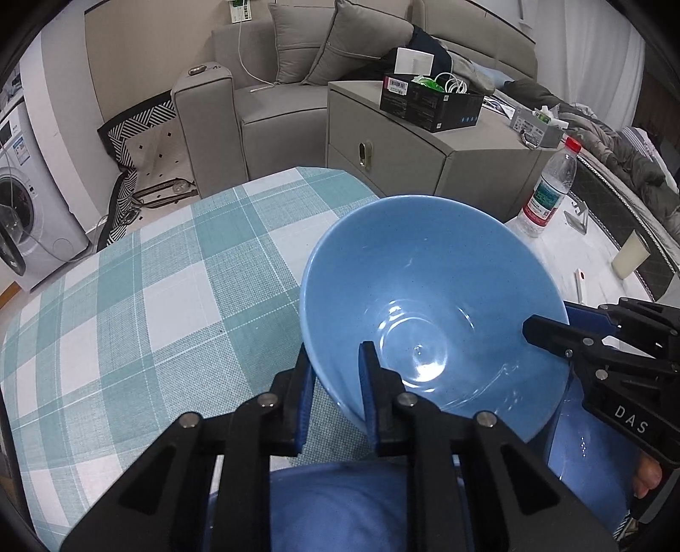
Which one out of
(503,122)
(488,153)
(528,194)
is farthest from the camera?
(528,194)

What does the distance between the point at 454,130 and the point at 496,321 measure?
36.2cm

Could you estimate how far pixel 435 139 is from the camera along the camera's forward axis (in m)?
0.343

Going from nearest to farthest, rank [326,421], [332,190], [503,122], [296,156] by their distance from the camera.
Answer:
[326,421], [332,190], [503,122], [296,156]

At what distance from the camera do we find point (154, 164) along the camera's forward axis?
116.0cm

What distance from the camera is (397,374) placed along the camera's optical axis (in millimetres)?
95

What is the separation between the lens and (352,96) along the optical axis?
0.472 meters

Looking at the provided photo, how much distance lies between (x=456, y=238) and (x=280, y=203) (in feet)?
0.662

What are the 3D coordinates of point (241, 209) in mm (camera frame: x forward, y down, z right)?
(285, -85, -114)

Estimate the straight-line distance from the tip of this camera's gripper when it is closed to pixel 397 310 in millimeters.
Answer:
79

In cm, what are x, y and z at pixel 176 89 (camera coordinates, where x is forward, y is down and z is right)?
(48.7, -55.7, -46.7)

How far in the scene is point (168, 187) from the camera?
3.376 ft

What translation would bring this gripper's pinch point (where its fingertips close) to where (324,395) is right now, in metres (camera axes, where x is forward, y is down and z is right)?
(0.047, 0.048, -0.010)

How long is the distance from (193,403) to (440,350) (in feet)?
0.644

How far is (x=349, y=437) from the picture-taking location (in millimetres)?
161

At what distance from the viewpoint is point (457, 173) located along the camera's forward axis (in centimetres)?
35.8

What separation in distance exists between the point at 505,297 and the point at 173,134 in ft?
5.452

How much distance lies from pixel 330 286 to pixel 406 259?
73mm

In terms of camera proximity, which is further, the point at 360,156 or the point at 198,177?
the point at 198,177

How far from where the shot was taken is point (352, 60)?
2.585 feet

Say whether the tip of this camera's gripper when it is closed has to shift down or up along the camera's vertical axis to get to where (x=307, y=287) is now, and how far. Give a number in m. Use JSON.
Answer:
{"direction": "up", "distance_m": 0.032}

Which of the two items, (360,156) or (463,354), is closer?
(463,354)

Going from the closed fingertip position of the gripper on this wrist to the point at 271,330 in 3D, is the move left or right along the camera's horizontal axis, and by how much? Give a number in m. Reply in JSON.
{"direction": "left", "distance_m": 0.054}

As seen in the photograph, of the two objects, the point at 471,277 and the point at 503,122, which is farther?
the point at 503,122

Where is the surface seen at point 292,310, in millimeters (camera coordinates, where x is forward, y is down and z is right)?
(216, 24, -39)

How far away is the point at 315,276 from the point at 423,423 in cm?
9.0

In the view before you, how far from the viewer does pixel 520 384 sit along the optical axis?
0.427 ft
